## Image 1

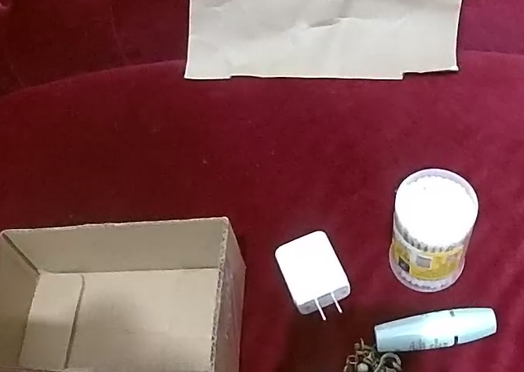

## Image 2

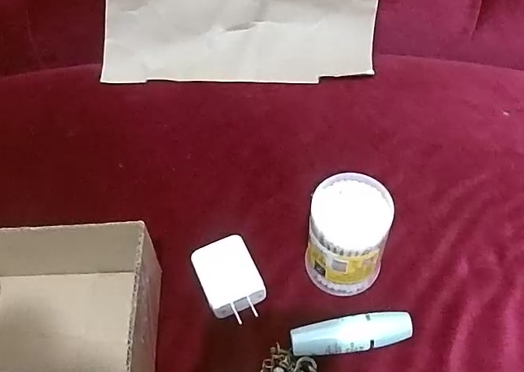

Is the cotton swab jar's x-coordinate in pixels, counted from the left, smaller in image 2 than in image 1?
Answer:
yes
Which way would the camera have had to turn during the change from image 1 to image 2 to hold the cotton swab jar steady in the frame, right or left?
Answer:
left
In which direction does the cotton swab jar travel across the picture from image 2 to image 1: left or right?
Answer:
right
